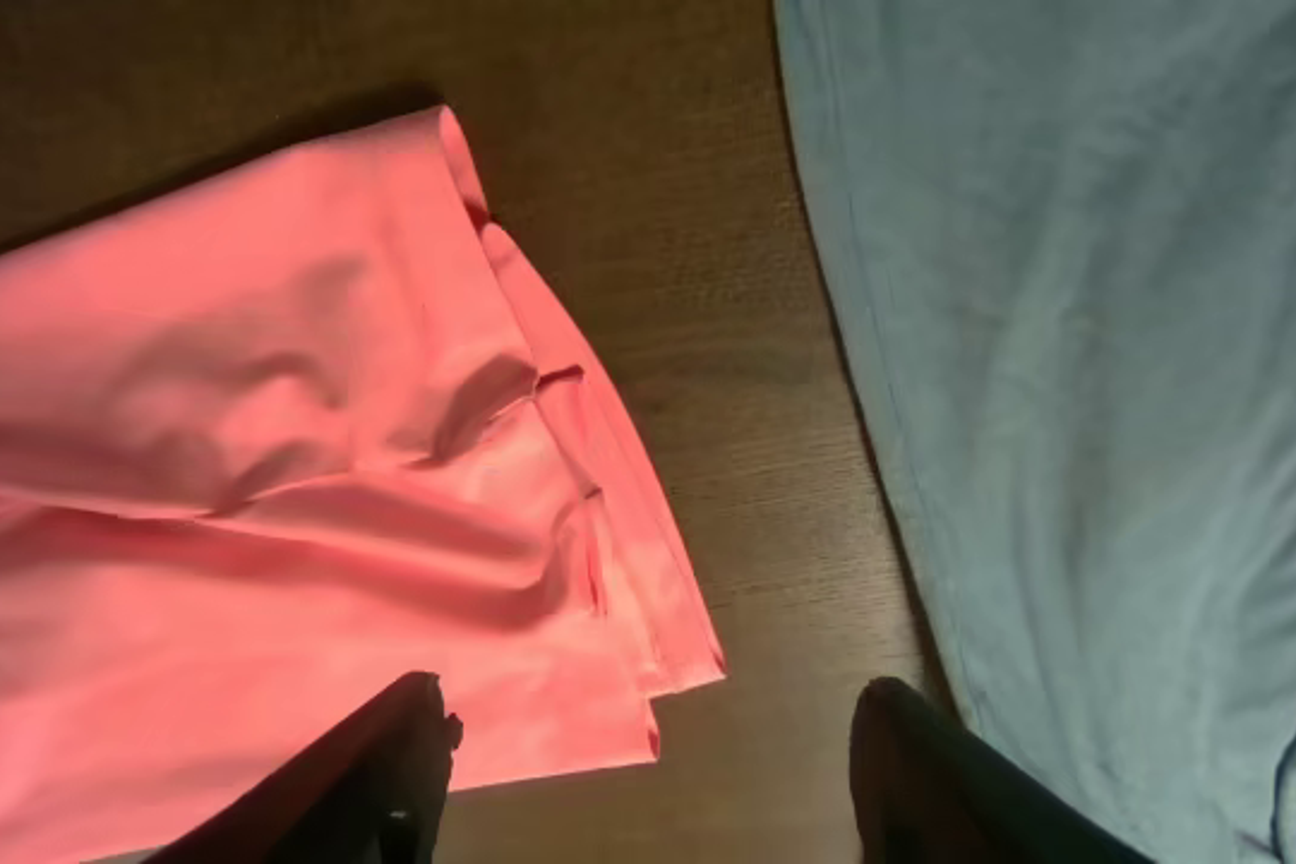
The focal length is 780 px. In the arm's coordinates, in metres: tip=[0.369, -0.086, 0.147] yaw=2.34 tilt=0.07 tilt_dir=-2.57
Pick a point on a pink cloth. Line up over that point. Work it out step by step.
Pink cloth: pixel (274, 483)
Going straight down, the gripper lands at: (644, 364)
Offset right in the picture ≈ -0.118 m
Offset up in the picture ≈ -0.039 m
Picture right, in the arm's axes = (cos(yaw), sin(yaw)) = (cos(2.34), sin(2.34)) = (-0.696, 0.718)
Picture up, in the arm's axes = (-sin(yaw), cos(yaw)) = (-0.718, -0.696)
Move = offset right · picture right + offset up · picture up = -0.118 · (-0.696, 0.718) + (-0.039) · (-0.718, -0.696) = (0.110, -0.058) m
Target = tip + move = (0.369, -0.086) + (0.110, -0.058) = (0.479, -0.144) m
Distance to move = √(0.110² + (-0.058)²) = 0.124 m
Lined up before moving (within 0.02 m)? 0.124 ≥ 0.02, so no
